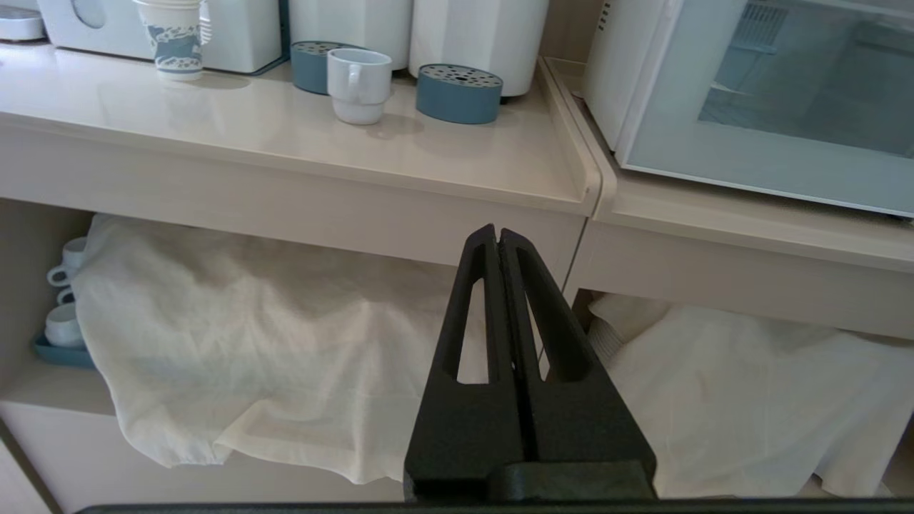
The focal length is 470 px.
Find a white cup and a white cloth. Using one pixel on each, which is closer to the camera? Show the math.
White cup: at (360, 68), depth ≈ 51.2 cm
White cloth: at (261, 338), depth ≈ 73.1 cm
Depths: 51.2 < 73.1
Closer to the camera: white cup
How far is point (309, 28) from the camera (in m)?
0.707
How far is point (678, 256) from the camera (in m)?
0.498
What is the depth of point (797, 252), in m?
0.481
